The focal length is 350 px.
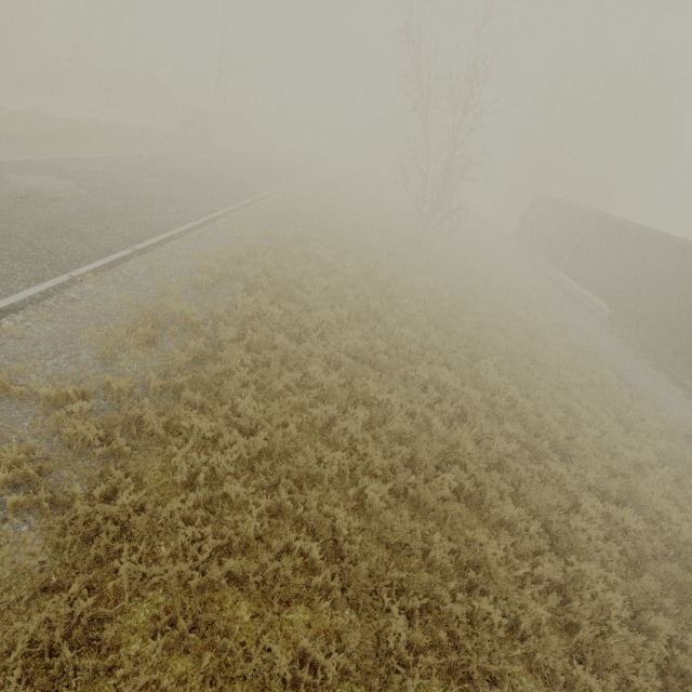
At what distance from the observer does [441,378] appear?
9242 millimetres

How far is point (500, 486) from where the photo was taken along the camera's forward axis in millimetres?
7066

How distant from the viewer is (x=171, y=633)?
12.0 ft

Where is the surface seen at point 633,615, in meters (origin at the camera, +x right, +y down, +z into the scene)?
(4.84, 4.54, 5.83)

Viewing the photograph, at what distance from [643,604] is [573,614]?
187 centimetres

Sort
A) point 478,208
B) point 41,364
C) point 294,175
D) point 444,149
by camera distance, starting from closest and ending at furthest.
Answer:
point 41,364 < point 294,175 < point 444,149 < point 478,208

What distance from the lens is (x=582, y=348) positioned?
15.8m

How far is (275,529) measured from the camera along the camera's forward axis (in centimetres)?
519

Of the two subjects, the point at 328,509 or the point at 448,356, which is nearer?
the point at 328,509

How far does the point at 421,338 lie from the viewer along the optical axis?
10969mm

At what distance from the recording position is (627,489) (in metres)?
7.82

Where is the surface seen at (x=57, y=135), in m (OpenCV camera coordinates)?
(-14.81, -10.81, 17.78)

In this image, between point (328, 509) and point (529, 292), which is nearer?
point (328, 509)

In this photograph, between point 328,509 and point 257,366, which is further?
point 257,366

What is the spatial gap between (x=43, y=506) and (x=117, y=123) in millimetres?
30281

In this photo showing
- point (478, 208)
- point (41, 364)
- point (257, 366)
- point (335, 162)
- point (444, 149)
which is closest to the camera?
point (41, 364)

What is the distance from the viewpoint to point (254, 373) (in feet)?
24.6

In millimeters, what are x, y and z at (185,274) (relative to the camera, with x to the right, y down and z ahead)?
(-4811, -2154, 10367)

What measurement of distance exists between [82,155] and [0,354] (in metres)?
15.9
